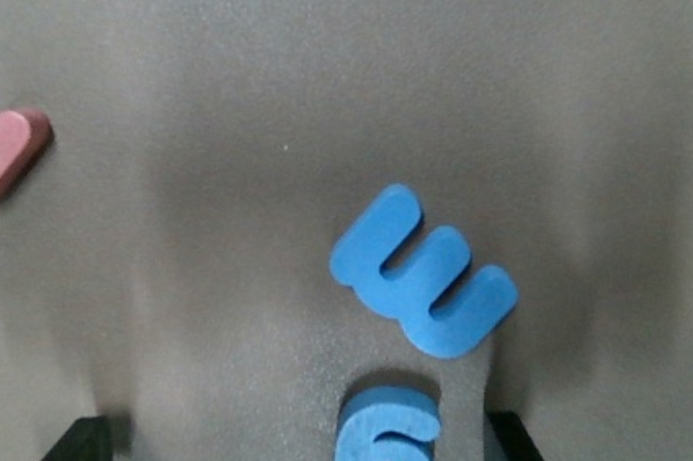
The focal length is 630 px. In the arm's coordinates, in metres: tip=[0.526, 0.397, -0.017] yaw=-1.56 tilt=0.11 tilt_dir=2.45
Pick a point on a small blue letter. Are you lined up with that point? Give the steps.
Small blue letter: pixel (388, 425)
Where the gripper would land: (300, 422)
Offset right in the image ≈ 0.023 m
Offset up in the image ≈ 0.013 m
Image right, in the arm's axes = (cos(yaw), sin(yaw)) = (cos(-1.56), sin(-1.56)) = (0.011, -1.000)
Image up, in the arm's axes = (-sin(yaw), cos(yaw)) = (1.000, 0.011)
Move = offset right × image right + offset up × image up = 0.023 × (0.011, -1.000) + 0.013 × (1.000, 0.011) = (0.013, -0.023) m
Goal = tip + move = (0.526, 0.397) + (0.013, -0.023) = (0.539, 0.374) m
Distance to move = √(0.013² + (-0.023)²) = 0.026 m
Lined up (within 0.02 m)? 0.026 ≥ 0.02, so no
